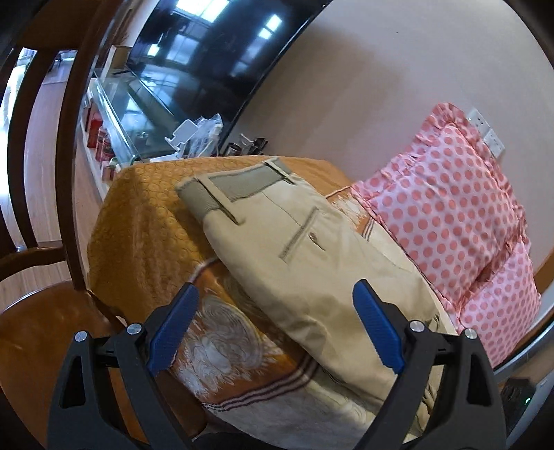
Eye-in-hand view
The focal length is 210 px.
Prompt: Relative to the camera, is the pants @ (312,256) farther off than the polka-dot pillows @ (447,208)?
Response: no

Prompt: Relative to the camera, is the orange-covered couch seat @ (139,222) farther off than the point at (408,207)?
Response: no

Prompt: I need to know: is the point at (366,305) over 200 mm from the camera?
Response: no

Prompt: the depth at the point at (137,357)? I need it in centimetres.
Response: around 4.9 cm

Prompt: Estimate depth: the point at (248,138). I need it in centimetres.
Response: around 78.2 cm

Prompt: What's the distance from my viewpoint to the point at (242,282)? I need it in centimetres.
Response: around 13.1 cm

